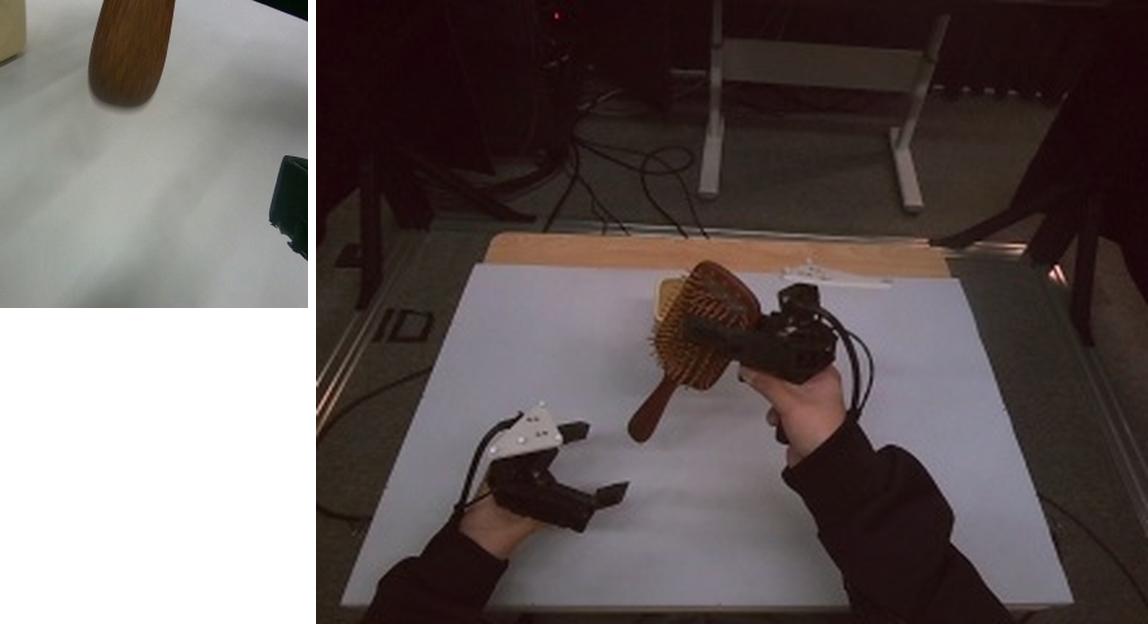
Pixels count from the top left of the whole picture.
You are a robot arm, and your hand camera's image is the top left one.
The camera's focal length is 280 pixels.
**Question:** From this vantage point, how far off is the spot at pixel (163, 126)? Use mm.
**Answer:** 239 mm

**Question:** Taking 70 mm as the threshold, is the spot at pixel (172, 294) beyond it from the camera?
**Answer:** Yep

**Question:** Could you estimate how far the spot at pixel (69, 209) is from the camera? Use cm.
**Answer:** 16.4 cm

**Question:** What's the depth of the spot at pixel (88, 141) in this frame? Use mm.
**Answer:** 203 mm

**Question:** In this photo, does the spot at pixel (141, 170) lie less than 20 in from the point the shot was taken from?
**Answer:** Yep

